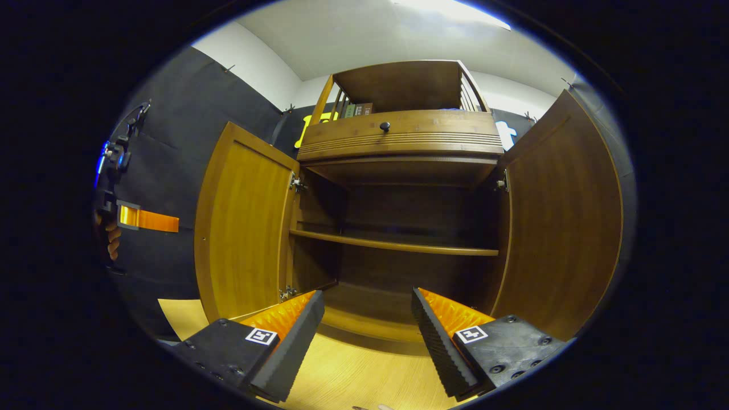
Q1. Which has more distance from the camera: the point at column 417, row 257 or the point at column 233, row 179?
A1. The point at column 417, row 257 is farther.

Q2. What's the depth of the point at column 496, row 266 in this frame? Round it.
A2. 27 centimetres.

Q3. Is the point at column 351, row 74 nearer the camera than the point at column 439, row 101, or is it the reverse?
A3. The point at column 351, row 74 is nearer.

